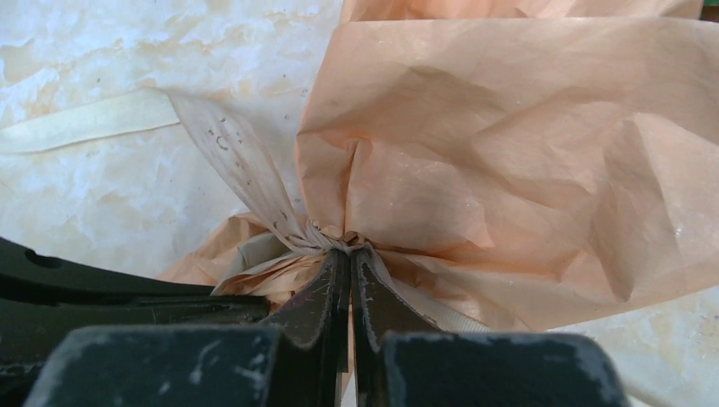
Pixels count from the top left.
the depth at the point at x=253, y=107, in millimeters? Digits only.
193
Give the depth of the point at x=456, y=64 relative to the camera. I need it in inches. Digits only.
4.0
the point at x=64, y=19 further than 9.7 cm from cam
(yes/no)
yes
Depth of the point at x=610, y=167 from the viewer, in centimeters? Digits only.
10.3
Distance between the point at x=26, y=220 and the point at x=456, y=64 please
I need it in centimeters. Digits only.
26.9
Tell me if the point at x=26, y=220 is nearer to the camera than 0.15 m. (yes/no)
no
